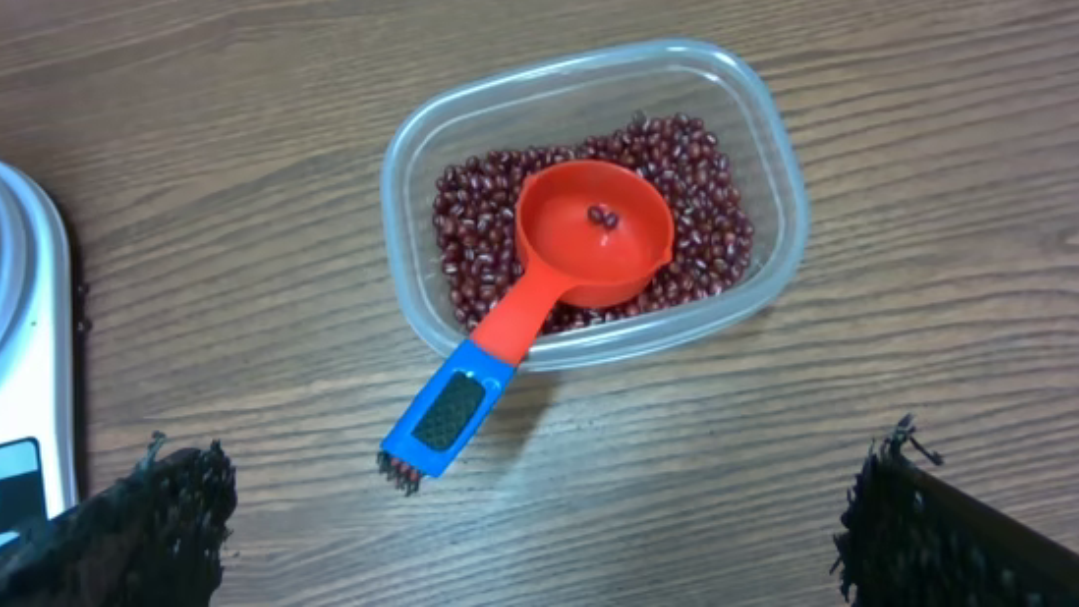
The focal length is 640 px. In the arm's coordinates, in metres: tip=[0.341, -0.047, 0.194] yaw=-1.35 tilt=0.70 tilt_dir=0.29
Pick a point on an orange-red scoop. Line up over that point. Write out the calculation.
Orange-red scoop: pixel (592, 236)
Where the gripper would land: (573, 445)
Error right in the image ≈ 0.009 m
Error up in the image ≈ 0.091 m
Image right, in the arm's axes = (cos(yaw), sin(yaw)) = (cos(-1.35), sin(-1.35)) = (0.219, -0.976)
Image up, in the arm's axes = (-sin(yaw), cos(yaw)) = (0.976, 0.219)
Move = error right × image right + error up × image up = 0.009 × (0.219, -0.976) + 0.091 × (0.976, 0.219) = (0.091, 0.011) m
Goal = tip + move = (0.341, -0.047) + (0.091, 0.011) = (0.432, -0.036) m
Distance to move = √(0.091² + 0.011²) = 0.092 m
Lined up before the move (within 0.02 m)? 0.092 ≥ 0.02, so no
